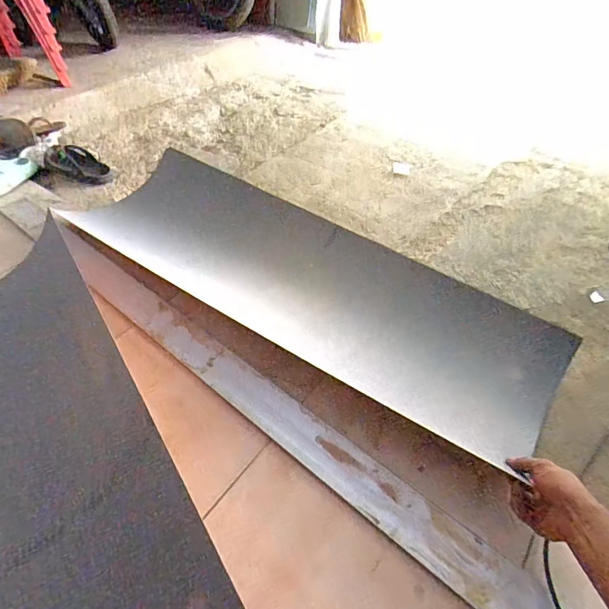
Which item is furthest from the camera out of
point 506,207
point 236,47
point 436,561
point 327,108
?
point 236,47

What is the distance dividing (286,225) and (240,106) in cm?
97.2

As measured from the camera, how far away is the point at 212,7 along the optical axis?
2.124m

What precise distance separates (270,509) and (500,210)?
3.441ft

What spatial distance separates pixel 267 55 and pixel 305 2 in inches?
12.79

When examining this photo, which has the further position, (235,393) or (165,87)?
(165,87)

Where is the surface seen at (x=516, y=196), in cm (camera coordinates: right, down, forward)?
(65.2, -33.2, 126.6)

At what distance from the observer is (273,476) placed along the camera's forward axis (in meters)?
0.653

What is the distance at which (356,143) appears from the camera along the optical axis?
1.482 meters

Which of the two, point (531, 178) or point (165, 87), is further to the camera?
point (165, 87)

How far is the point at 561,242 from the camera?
1121 millimetres

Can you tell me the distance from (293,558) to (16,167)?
1.348 meters

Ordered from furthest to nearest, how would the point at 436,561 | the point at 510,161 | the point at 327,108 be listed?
the point at 327,108 > the point at 510,161 > the point at 436,561

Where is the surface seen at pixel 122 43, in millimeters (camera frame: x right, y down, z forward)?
(-909, -1299, 2055)

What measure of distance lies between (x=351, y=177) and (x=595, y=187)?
30.93 inches

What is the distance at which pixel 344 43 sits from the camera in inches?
88.38

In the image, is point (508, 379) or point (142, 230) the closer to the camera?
point (508, 379)

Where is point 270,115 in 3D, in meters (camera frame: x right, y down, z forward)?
(-0.139, -0.774, 1.688)

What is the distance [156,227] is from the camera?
1034 millimetres

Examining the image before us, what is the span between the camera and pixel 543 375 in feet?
2.539

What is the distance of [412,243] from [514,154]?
0.663 m

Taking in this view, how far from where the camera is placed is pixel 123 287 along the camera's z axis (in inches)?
35.91

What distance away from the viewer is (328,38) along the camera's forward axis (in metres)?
2.215
